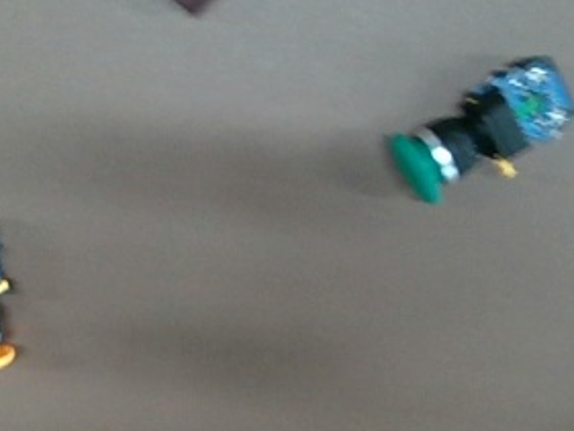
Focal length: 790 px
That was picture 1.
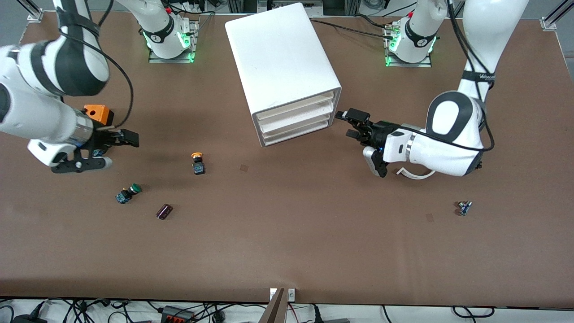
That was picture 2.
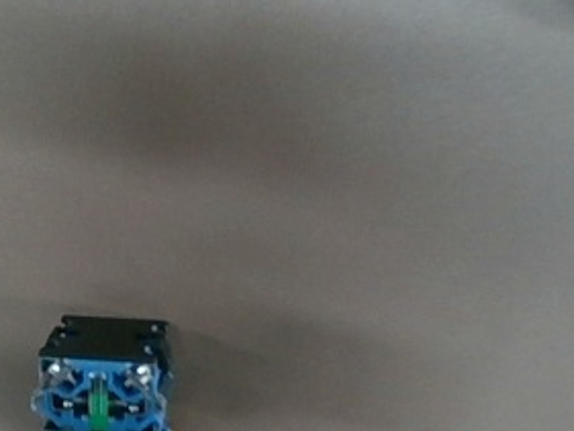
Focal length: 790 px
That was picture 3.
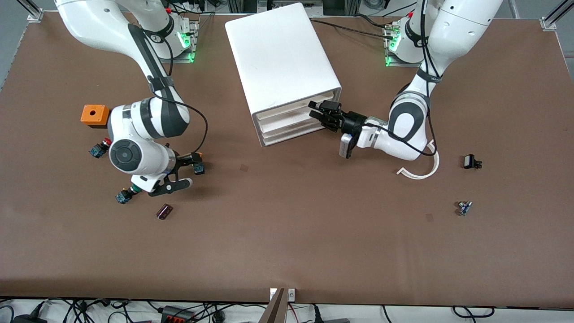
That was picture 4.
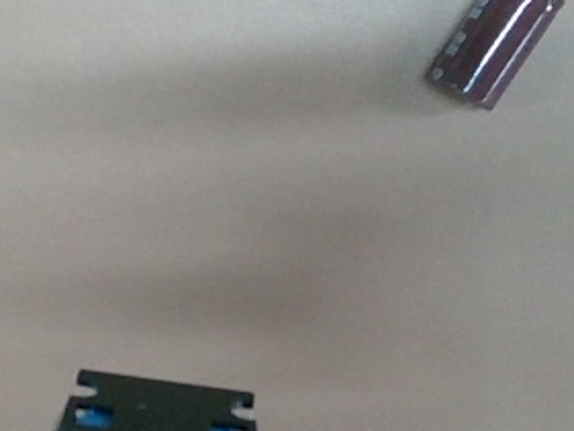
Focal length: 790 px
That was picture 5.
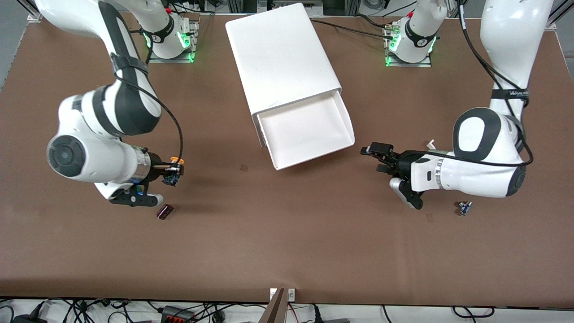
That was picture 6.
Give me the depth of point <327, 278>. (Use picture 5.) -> About 38.4 centimeters.
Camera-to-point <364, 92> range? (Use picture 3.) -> About 21.5 centimeters.
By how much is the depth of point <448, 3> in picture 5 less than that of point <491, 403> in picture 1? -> 8.0 centimeters.
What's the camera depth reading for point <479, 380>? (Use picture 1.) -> About 43.1 centimeters.
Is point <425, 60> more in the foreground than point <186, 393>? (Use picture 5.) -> No.
